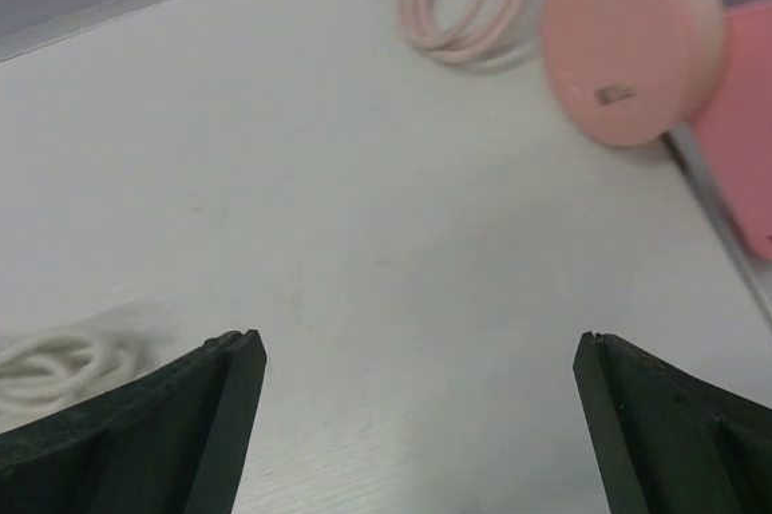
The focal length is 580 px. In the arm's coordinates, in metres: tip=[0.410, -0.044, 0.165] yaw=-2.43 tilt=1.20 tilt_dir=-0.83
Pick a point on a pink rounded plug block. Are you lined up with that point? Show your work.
Pink rounded plug block: at (632, 24)
Spot straight below the gripper: (449, 406)
Offset right in the image ≈ 0.096 m
Offset up in the image ≈ 0.174 m
Image right, in the arm's axes = (cos(yaw), sin(yaw)) = (cos(-2.43), sin(-2.43)) = (-0.757, -0.653)
Image up, in the arm's axes = (-sin(yaw), cos(yaw)) = (0.653, -0.757)
Move = offset right × image right + offset up × image up = 0.096 × (-0.757, -0.653) + 0.174 × (0.653, -0.757) = (0.041, -0.194) m
New position = tip + move = (0.410, -0.044) + (0.041, -0.194) = (0.451, -0.238) m
Length of the move = √(0.041² + (-0.194)²) = 0.198 m
Lined up (within 0.02 m)? 0.198 ≥ 0.02, so no
